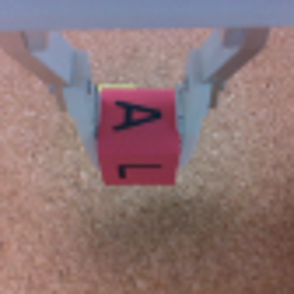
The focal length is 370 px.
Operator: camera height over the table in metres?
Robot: 0.220 meters
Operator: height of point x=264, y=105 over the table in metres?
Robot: 0.000 meters
